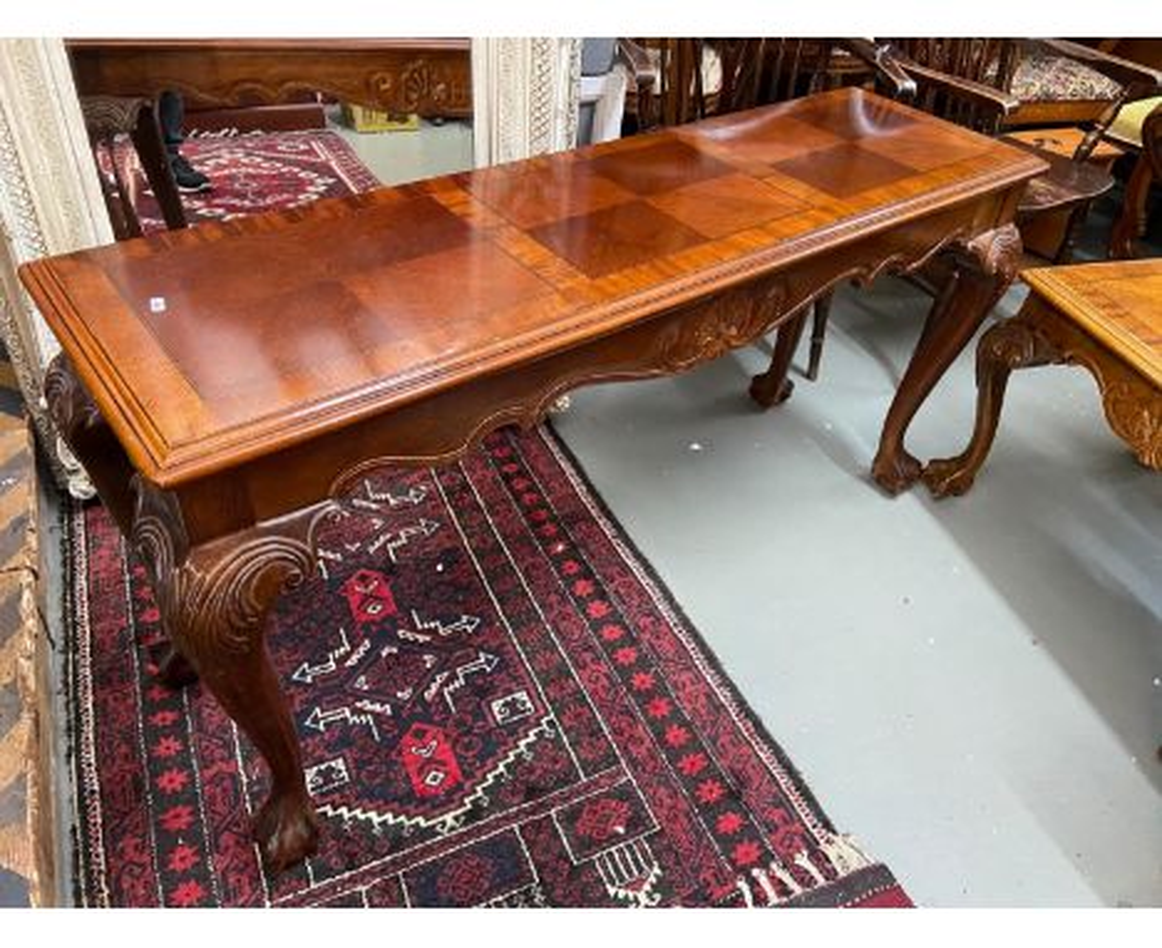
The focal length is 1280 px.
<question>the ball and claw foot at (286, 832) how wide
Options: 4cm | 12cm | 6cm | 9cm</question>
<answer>9cm</answer>
